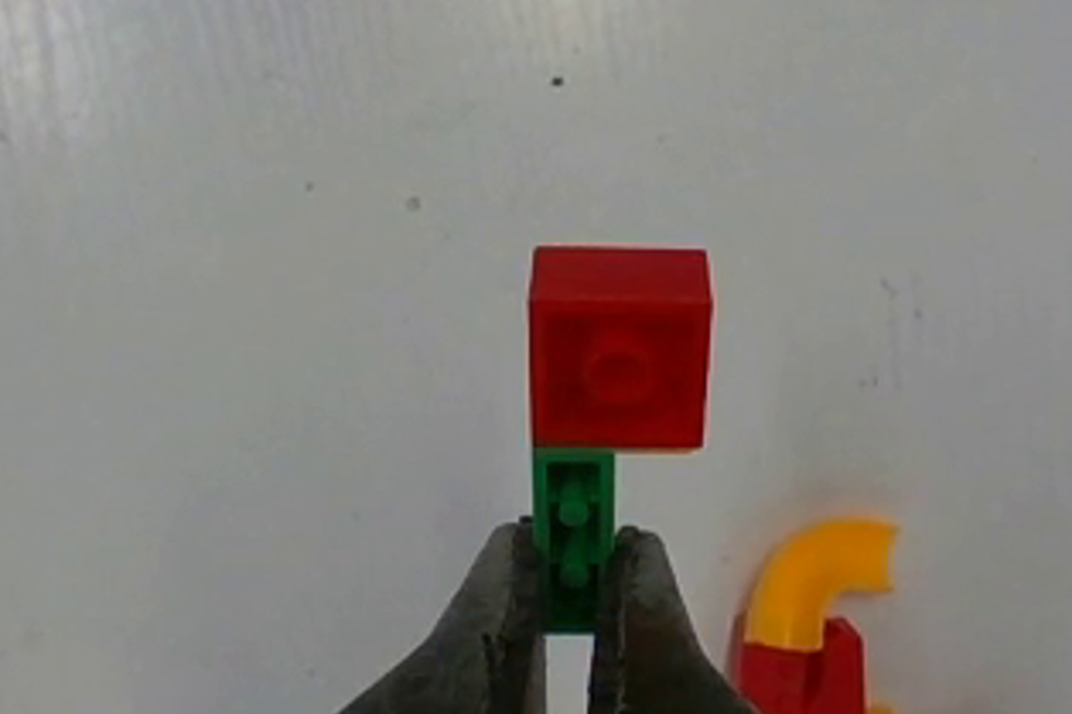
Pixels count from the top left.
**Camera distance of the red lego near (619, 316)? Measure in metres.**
0.116

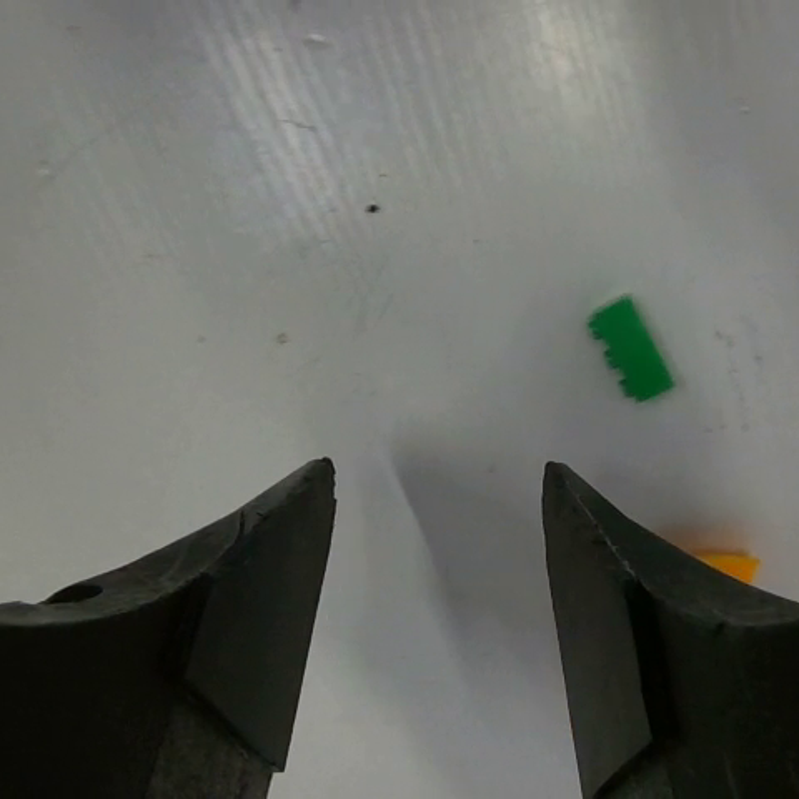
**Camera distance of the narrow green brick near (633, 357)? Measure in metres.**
0.156

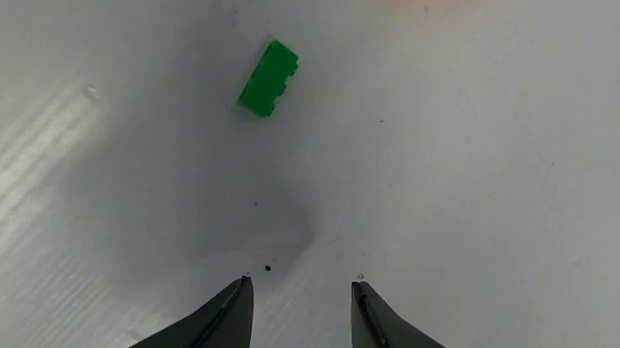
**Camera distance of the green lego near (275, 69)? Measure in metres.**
0.149

